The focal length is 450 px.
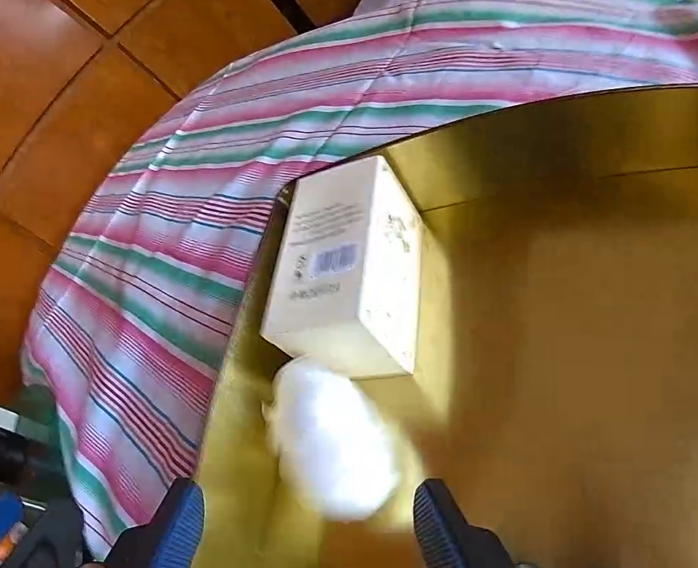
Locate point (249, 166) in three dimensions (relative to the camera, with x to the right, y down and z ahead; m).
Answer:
(-0.089, -0.111, 0.399)

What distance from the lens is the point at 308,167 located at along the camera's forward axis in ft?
1.13

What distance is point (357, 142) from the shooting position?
0.33m

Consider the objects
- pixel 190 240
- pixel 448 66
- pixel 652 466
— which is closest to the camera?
pixel 652 466

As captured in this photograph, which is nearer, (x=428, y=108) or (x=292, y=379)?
(x=292, y=379)

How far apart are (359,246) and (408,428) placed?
0.08 m

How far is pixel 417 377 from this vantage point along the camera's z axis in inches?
7.90

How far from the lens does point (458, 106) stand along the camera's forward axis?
296 mm

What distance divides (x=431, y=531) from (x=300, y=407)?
3.68 inches

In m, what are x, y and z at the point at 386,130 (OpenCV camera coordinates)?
(0.029, -0.116, 0.323)

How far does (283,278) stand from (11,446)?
1.392 feet

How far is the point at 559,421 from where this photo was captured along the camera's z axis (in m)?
0.16

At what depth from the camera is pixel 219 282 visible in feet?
1.07

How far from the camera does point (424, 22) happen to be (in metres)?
0.38

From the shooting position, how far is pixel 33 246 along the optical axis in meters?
0.65

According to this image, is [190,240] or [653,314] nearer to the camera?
[653,314]

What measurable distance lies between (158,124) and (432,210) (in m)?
0.60

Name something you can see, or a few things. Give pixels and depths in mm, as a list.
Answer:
- white cotton ball (332, 447): 165 mm
- barcode (332, 261): 196 mm
- open gold tin (646, 367): 149 mm
